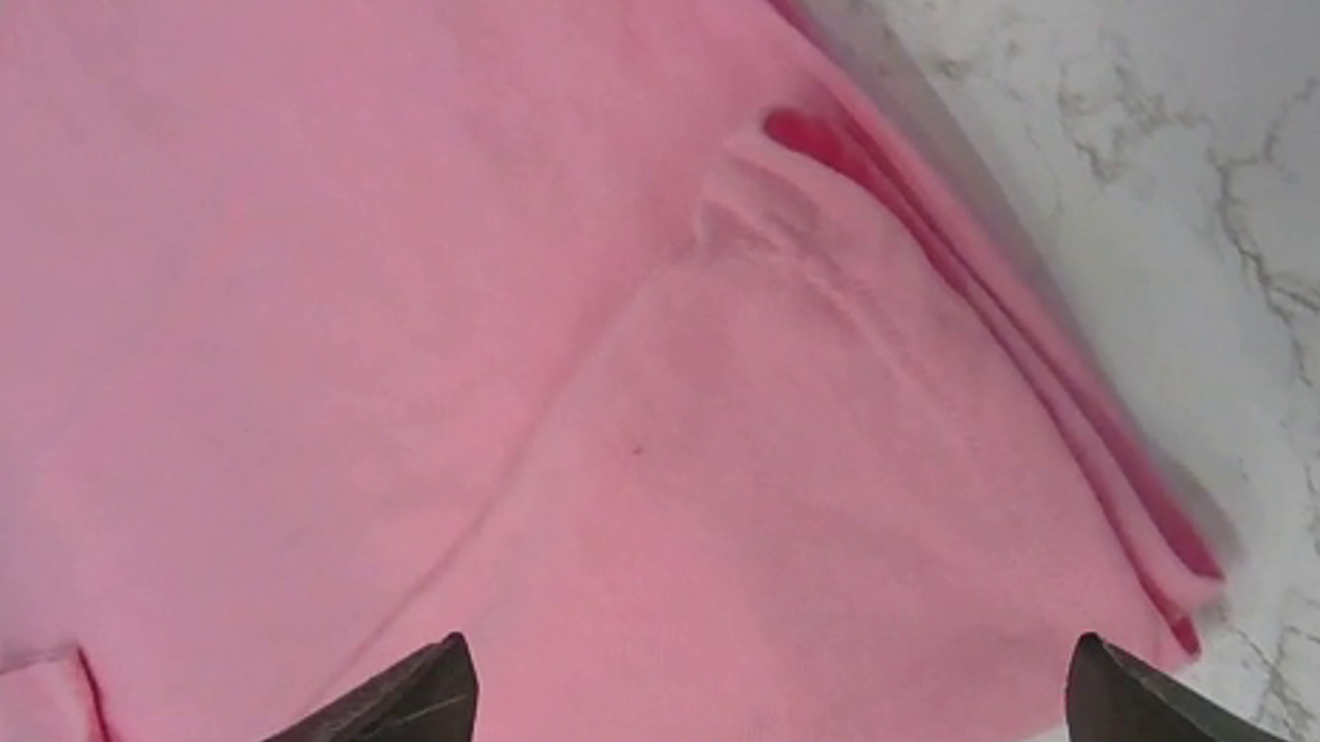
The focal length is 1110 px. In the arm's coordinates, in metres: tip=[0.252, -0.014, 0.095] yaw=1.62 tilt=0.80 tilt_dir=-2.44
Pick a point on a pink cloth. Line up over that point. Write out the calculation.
Pink cloth: at (413, 258)
Where the gripper would land: (999, 526)
Offset right in the picture ≈ -0.160 m
Offset up in the picture ≈ 0.051 m
Picture right, in the arm's axes = (cos(yaw), sin(yaw)) = (cos(1.62), sin(1.62)) = (-0.049, 0.999)
Picture up, in the arm's axes = (-sin(yaw), cos(yaw)) = (-0.999, -0.049)
Move = offset right · picture right + offset up · picture up = -0.160 · (-0.049, 0.999) + 0.051 · (-0.999, -0.049) = (-0.043, -0.162) m
Goal = tip + move = (0.252, -0.014) + (-0.043, -0.162) = (0.209, -0.176) m
Length of the move = √((-0.043)² + (-0.162)²) = 0.168 m
Lined up before moving (within 0.02 m)? 0.168 ≥ 0.02, so no
